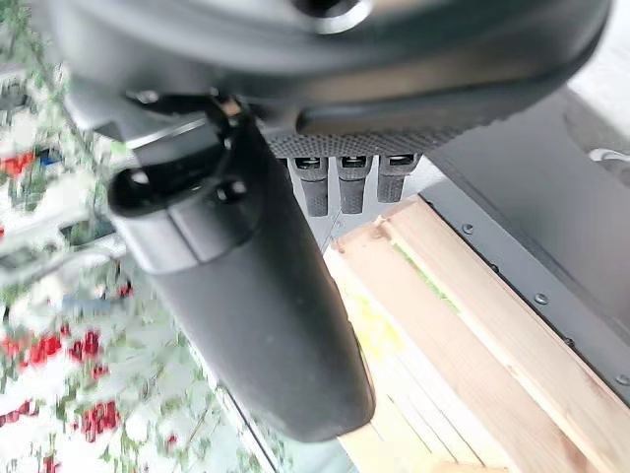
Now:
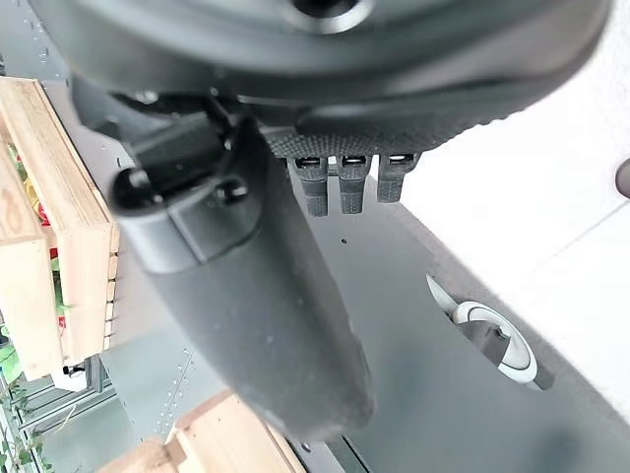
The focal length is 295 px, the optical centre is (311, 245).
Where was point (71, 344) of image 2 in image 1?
hidden
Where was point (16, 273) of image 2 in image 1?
hidden
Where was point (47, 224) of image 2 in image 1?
hidden
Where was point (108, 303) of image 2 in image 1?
hidden
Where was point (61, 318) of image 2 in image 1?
hidden
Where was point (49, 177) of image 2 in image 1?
hidden
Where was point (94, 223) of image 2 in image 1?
hidden
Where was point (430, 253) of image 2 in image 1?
hidden
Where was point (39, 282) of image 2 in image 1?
hidden
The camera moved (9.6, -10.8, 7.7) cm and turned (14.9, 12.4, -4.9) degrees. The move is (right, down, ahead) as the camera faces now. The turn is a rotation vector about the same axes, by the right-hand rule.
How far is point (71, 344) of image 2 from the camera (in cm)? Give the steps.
Match in image 1: hidden, so can't triangulate
Estimated depth: about 55.6 cm
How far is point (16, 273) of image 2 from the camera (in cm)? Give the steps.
Match in image 1: hidden, so can't triangulate
Estimated depth: about 37.4 cm
